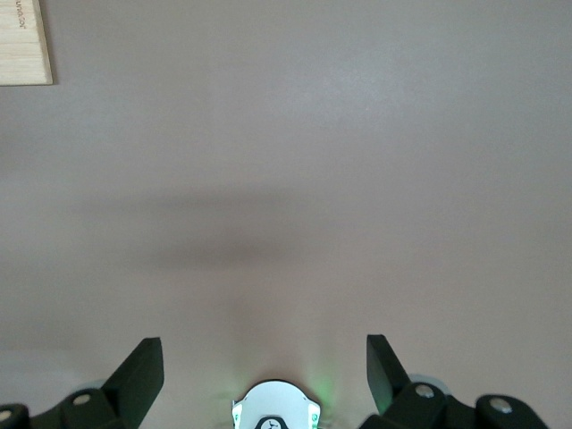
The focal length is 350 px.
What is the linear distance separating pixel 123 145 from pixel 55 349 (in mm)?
467

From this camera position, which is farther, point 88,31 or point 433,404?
point 88,31

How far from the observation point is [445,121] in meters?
0.60

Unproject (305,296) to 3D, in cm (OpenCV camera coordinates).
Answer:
(3.3, 15.8, 67.9)

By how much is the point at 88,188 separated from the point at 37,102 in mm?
170

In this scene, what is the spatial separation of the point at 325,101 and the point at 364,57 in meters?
0.09

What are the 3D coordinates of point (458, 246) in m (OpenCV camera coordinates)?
(0.320, 0.057, 0.646)

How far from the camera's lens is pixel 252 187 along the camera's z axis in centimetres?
63.3

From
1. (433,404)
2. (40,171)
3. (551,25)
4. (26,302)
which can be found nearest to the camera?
(433,404)

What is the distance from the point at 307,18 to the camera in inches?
22.29

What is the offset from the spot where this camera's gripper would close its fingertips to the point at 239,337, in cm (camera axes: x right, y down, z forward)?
(-9.0, 18.8, 54.1)

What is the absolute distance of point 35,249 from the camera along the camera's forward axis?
26.57 inches

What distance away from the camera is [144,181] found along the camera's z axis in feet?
2.09

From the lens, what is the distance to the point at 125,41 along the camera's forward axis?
0.58m

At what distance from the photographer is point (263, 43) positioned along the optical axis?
1.893 ft

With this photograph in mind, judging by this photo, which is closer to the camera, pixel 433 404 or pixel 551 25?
pixel 433 404

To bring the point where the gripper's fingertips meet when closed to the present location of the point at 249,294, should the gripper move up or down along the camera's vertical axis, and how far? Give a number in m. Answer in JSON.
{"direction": "down", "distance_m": 0.095}

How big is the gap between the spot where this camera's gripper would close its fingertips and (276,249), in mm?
495

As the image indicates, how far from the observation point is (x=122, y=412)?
0.380ft

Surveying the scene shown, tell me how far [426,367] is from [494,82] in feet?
1.82

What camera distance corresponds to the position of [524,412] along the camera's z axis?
92mm

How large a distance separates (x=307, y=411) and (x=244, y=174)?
0.50 m

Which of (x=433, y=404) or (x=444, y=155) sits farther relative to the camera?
(x=444, y=155)

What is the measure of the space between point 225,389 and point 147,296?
0.26m

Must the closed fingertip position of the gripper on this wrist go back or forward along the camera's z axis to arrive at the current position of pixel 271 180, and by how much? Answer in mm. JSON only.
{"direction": "forward", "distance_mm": 465}

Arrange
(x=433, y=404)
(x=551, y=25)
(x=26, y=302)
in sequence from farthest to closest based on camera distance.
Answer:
(x=26, y=302), (x=551, y=25), (x=433, y=404)

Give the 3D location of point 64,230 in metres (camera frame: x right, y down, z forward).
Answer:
(-0.432, 0.028, 0.664)
